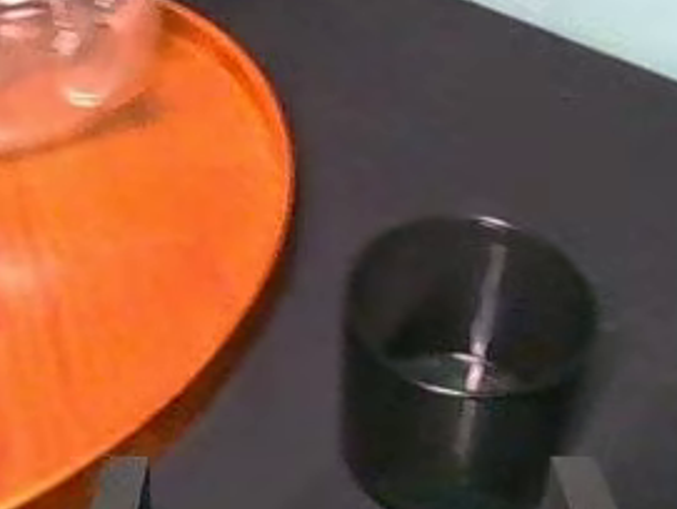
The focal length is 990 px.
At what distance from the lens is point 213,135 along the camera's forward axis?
0.391 metres

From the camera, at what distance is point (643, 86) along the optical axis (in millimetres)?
414

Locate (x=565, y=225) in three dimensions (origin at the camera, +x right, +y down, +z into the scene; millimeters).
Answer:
(81, -11, 353)

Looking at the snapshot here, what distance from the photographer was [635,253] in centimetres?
34.3

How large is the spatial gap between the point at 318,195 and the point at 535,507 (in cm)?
14.4

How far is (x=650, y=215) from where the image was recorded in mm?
356

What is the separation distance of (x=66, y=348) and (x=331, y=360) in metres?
0.084

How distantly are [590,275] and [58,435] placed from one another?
0.587 feet

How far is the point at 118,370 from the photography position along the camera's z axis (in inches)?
12.03

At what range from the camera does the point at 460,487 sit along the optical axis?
0.850 ft

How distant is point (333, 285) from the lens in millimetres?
335

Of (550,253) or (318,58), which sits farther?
(318,58)

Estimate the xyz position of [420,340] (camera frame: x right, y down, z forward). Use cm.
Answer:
(2.5, 2.6, 30.9)

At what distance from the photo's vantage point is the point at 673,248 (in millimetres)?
344

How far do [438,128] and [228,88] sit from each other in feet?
0.298

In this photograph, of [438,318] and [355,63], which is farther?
[355,63]

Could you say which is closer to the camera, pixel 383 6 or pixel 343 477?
pixel 343 477

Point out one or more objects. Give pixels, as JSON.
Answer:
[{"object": "glass", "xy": [465, 373]}]
